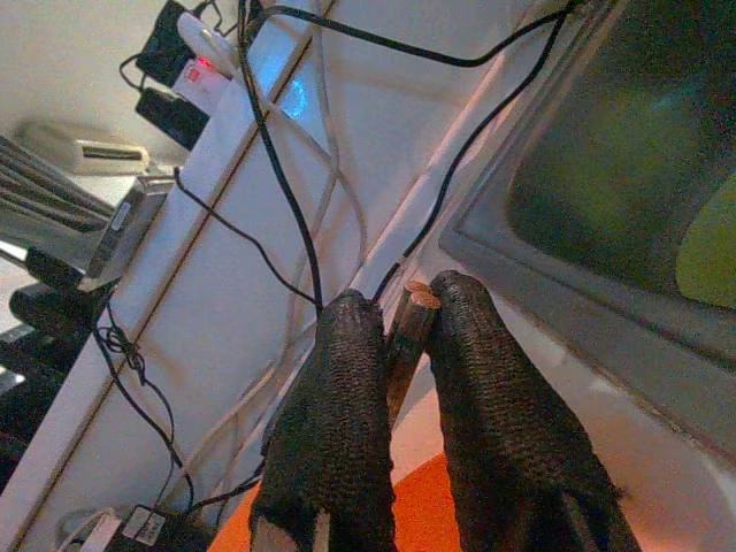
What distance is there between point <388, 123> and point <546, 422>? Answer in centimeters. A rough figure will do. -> 43 cm.
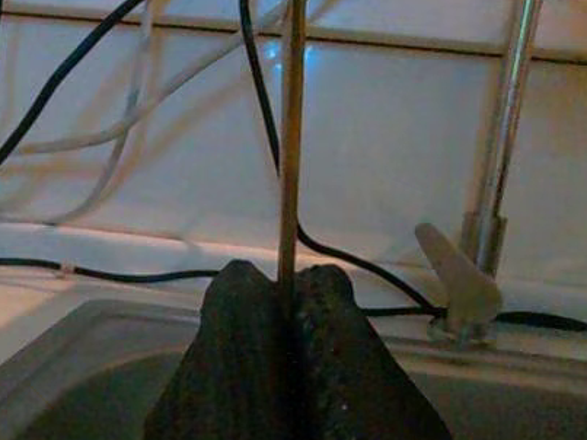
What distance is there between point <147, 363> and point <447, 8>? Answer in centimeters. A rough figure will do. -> 31 cm.
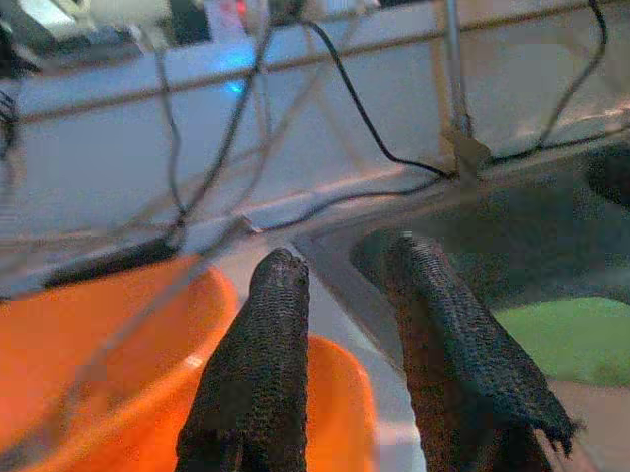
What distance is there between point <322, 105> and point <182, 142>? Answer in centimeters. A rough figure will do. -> 18 cm.
